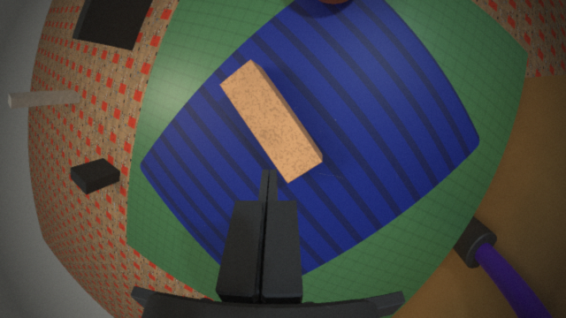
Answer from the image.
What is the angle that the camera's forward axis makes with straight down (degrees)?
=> 15°
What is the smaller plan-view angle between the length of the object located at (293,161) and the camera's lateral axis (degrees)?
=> 55°
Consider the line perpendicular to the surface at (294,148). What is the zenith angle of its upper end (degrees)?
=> 0°
